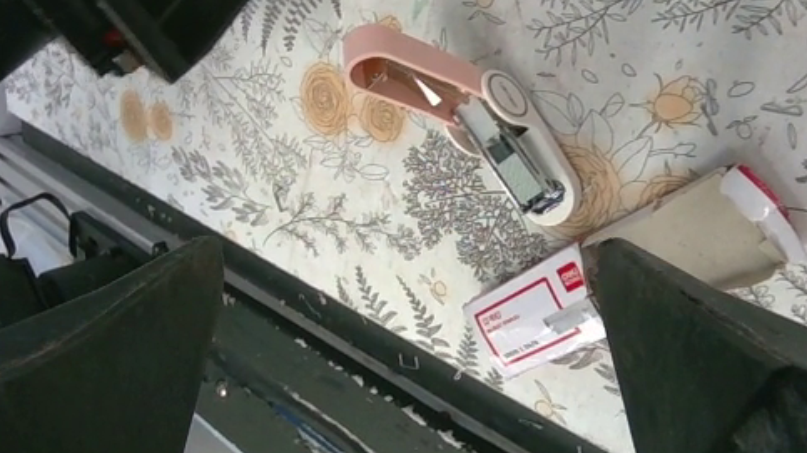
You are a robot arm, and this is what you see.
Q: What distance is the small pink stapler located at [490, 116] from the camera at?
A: Approximately 259 mm.
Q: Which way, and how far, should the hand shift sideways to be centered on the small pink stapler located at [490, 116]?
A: 31 mm right.
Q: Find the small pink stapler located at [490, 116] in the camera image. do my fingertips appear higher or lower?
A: Lower.
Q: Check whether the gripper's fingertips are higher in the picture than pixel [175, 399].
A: Yes.
